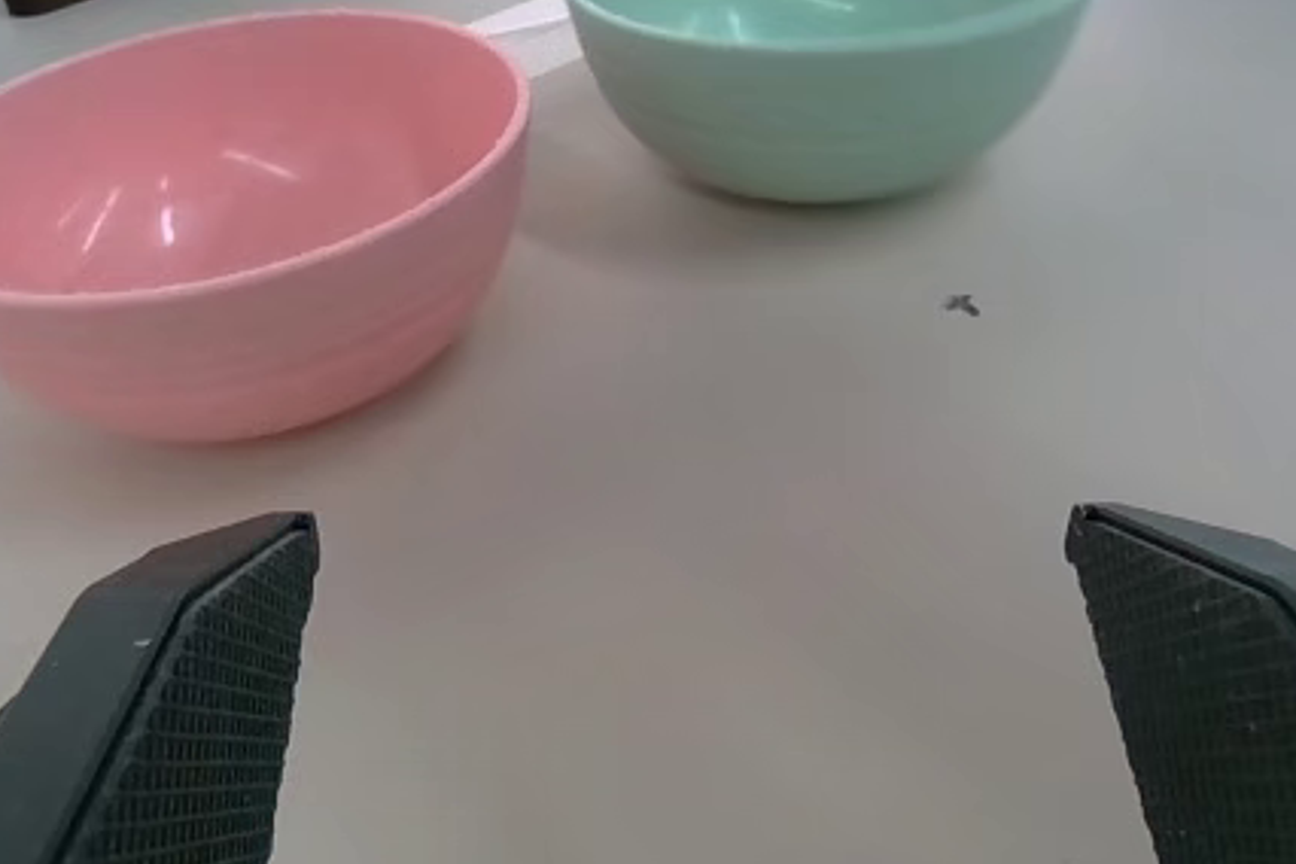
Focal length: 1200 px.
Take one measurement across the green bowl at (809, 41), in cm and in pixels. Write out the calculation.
Real size: about 11.5 cm
Endpoints: (582, 41), (1069, 41)
Apparent size = 1069 - 582 = 487 px
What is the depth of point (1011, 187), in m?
0.314
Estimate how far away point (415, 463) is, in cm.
25.0
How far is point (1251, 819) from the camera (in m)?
0.076
